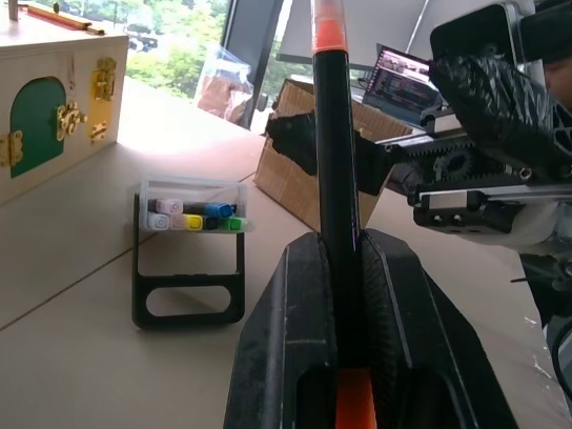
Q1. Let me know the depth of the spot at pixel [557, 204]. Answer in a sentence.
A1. The depth is 0.217 m.

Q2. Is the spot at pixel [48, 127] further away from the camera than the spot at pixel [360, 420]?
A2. yes

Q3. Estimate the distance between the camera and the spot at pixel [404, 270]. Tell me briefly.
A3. 0.073 m.

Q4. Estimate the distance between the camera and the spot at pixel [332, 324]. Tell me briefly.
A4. Looks like 0.063 m.

